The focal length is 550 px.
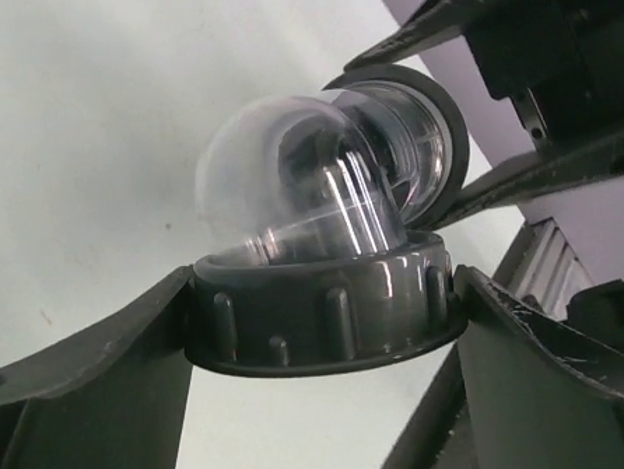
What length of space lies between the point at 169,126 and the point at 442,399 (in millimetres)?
351

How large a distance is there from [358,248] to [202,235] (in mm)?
301

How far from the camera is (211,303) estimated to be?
12.0 cm

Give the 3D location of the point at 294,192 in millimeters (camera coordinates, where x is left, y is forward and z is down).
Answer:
(4, 133, -10)

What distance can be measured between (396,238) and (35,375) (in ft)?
0.27

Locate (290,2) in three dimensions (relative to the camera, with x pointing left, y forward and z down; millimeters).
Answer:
(25, 608, -264)

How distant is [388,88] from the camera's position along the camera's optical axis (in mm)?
207

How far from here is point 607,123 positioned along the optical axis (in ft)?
0.73

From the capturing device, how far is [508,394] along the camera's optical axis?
4.16 inches

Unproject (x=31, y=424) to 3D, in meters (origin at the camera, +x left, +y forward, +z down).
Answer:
(0.032, 0.065, 0.022)

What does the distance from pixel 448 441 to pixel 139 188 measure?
1.138 ft

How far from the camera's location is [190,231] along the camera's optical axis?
40.6cm

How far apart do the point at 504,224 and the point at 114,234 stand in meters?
0.55

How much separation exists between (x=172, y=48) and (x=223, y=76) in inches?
1.96

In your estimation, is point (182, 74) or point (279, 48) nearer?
point (182, 74)

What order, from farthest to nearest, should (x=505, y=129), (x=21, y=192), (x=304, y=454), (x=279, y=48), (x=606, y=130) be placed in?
(x=505, y=129), (x=279, y=48), (x=304, y=454), (x=21, y=192), (x=606, y=130)

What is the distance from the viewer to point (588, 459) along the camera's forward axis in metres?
0.07

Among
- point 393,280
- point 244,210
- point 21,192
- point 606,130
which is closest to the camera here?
point 393,280

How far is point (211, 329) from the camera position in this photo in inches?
4.70

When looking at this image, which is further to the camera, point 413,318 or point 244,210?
point 244,210

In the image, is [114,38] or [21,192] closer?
[21,192]

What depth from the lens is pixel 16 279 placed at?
0.32 m

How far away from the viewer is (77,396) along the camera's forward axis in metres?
0.08
